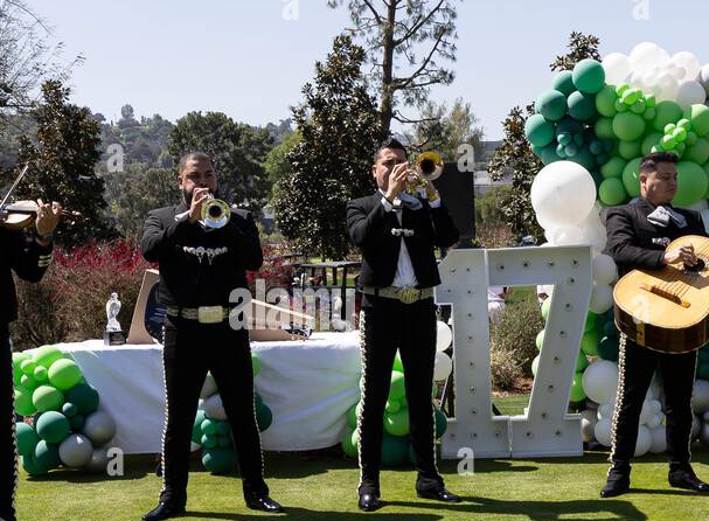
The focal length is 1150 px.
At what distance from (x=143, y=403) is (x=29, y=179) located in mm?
18323

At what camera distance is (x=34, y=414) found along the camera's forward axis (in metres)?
8.10

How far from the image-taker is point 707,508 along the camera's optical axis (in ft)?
21.6

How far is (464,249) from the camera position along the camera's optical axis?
28.6 feet

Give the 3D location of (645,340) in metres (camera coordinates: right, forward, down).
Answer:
(1.71, 6.82, 0.48)

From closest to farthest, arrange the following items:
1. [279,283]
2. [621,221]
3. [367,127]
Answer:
[621,221]
[279,283]
[367,127]

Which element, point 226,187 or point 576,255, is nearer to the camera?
point 576,255

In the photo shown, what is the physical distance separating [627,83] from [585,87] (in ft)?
1.06

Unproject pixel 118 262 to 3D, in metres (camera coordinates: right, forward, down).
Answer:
(-2.92, 14.09, 0.02)

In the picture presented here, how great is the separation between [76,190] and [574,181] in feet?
58.9

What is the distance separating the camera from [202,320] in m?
6.64

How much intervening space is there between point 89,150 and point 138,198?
3757 cm

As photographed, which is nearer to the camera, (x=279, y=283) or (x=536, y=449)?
(x=536, y=449)

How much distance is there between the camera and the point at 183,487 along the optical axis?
6.71m

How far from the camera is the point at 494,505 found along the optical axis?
6782mm

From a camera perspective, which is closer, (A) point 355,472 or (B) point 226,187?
(A) point 355,472

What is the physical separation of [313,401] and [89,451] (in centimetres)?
168

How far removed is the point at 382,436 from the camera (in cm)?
763

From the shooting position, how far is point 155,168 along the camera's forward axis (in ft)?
227

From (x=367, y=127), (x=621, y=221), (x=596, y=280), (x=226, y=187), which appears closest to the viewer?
(x=621, y=221)

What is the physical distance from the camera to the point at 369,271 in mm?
6956

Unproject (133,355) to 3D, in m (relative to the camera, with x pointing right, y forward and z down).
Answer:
(-1.63, 8.35, 0.70)

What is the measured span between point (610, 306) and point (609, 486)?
1947mm
